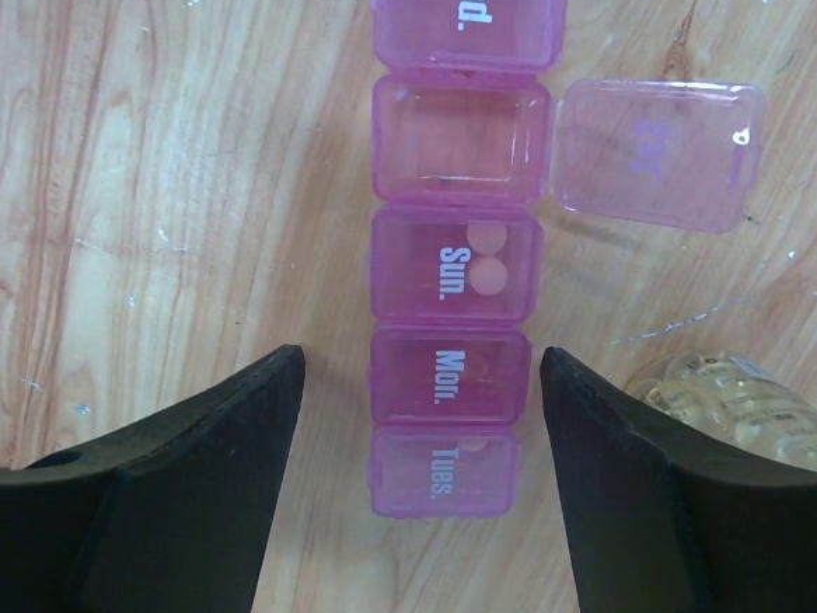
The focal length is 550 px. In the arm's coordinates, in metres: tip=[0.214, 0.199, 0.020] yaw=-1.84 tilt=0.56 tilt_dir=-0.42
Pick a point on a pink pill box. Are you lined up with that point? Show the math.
Pink pill box: at (428, 472)
Spot straight below the gripper: (420, 361)
Error right in the picture ≈ 0.001 m
Error up in the picture ≈ -0.025 m
Picture right, in the arm's axes = (cos(yaw), sin(yaw)) = (cos(-1.84), sin(-1.84)) = (-0.266, -0.964)
Picture up, in the arm's axes = (-sin(yaw), cos(yaw)) = (0.964, -0.266)
Move = error right × picture right + error up × picture up = 0.001 × (-0.266, -0.964) + (-0.025) × (0.964, -0.266) = (-0.024, 0.006) m
Goal = tip + move = (0.214, 0.199) + (-0.024, 0.006) = (0.190, 0.205) m
Length of the move = √((-0.024)² + 0.006²) = 0.025 m
Lined up (within 0.02 m)? 0.025 ≥ 0.02, so no
